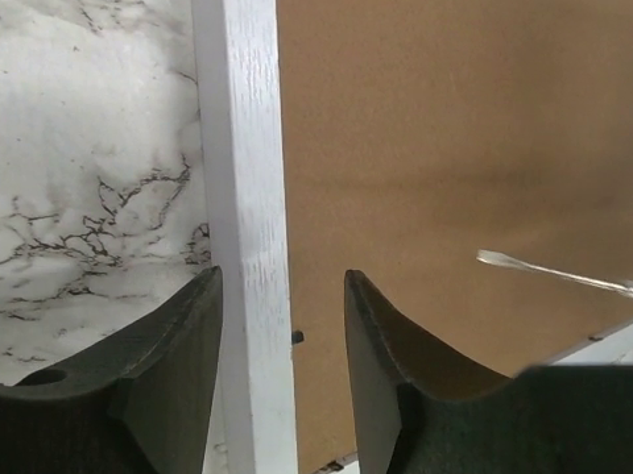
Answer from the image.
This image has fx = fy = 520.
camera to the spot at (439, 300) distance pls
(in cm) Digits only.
23.4
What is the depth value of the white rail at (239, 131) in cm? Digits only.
15.8
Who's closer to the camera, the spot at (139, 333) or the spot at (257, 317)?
spot at (139, 333)
